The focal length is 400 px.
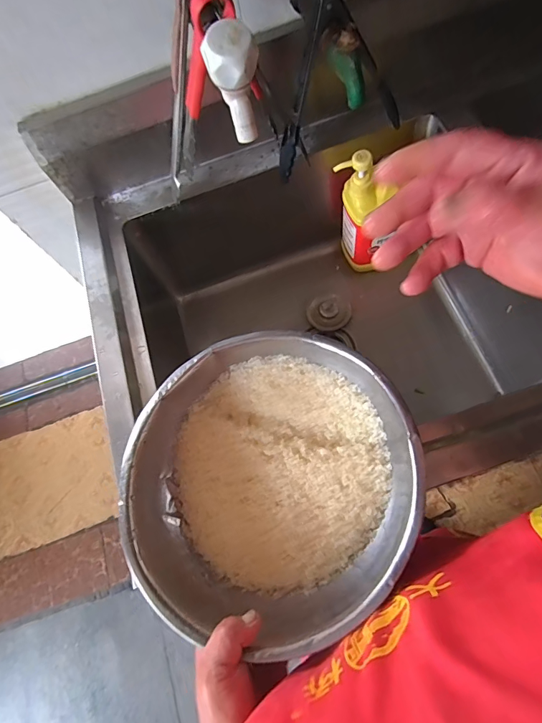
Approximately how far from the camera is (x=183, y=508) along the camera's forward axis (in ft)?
1.50

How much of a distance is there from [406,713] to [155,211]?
2.199 feet

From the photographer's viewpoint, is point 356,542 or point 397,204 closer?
point 397,204

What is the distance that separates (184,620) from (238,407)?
216 mm

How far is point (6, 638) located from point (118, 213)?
58.80 inches

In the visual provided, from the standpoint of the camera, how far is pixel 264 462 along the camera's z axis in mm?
447

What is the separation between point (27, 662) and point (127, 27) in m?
1.71

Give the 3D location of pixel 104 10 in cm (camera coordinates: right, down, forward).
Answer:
(-20.6, -43.4, 50.5)

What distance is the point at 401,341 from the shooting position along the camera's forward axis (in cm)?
80.3

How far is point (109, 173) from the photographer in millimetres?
657

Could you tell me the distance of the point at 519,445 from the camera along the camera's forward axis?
1.440 feet

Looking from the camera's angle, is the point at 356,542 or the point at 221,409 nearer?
the point at 356,542

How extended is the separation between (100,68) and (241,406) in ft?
1.62

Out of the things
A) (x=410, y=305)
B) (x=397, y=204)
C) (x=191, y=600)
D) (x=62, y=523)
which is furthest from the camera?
(x=62, y=523)

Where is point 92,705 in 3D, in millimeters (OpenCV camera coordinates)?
(-542, 1043, 1224)

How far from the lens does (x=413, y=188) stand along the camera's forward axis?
236 mm

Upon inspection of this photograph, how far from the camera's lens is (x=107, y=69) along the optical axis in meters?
0.55

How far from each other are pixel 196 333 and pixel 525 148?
697 millimetres

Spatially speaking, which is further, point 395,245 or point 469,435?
point 469,435

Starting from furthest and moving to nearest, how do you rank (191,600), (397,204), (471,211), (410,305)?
(410,305)
(191,600)
(397,204)
(471,211)

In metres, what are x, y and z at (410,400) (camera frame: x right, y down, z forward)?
(0.275, 0.077, 0.796)

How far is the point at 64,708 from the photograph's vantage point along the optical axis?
123.9 centimetres

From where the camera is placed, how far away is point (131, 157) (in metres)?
0.64
